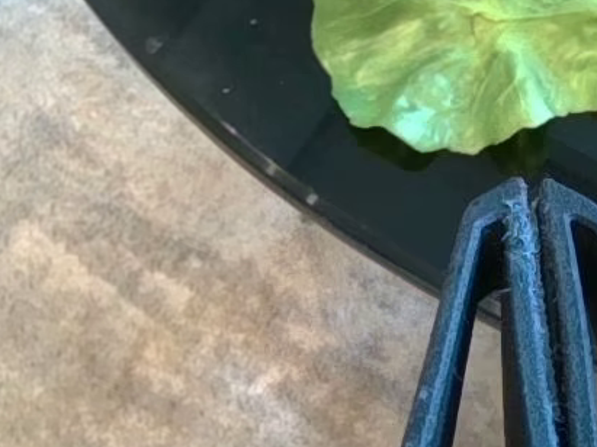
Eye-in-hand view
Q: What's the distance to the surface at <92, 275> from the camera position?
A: Approximately 32.3 inches.
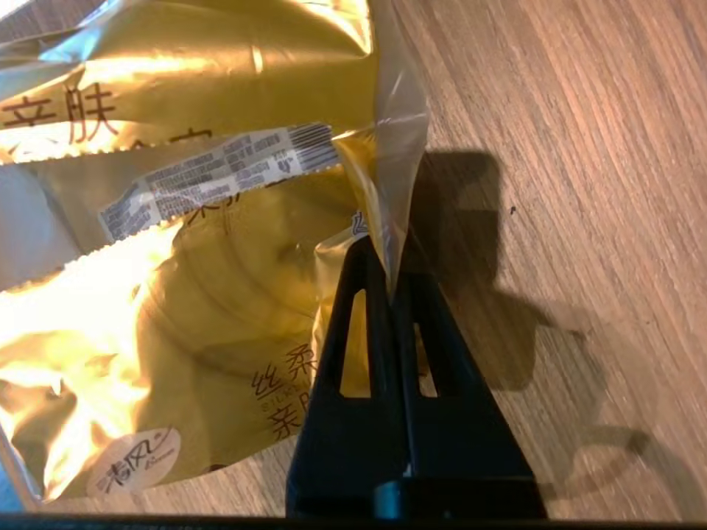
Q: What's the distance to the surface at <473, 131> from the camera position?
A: Approximately 5.9 inches.
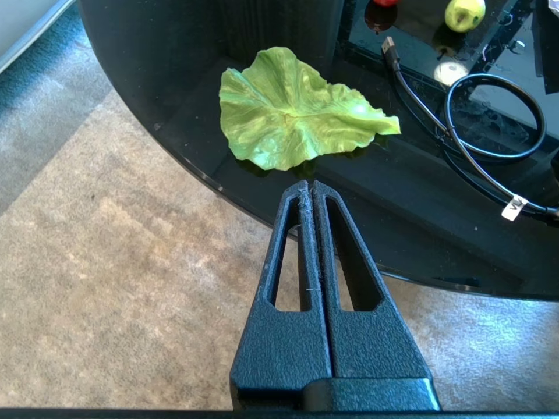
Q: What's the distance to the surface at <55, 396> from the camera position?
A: Approximately 26.7 inches.
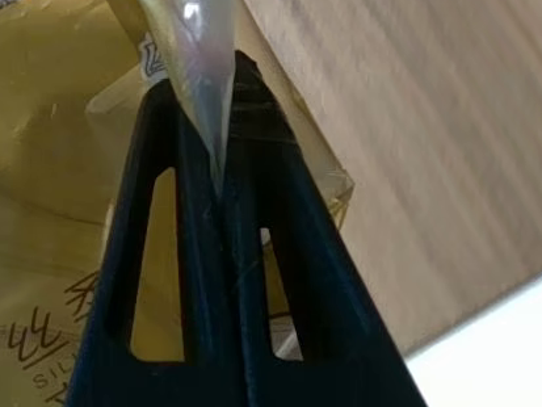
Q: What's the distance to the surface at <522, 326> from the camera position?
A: Approximately 11.2 inches.
